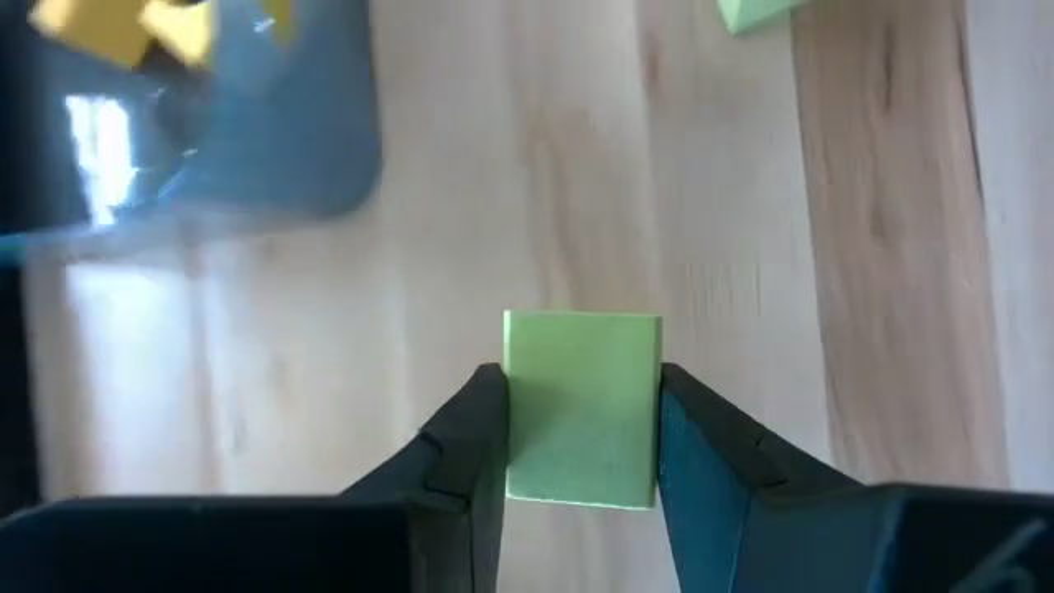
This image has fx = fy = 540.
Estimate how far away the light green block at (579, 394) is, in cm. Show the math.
Physical size: about 3.5 cm
Edge pixels: (576, 503), (583, 313)
Apparent size = sqrt((583 - 576)^2 + (503 - 313)^2) = 190 px
Depth = focal length * physical size / apparent size = 540 * 3.5 / 190 = 9.9 cm
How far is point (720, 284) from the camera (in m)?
0.164
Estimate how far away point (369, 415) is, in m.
0.195
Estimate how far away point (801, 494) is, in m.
0.061
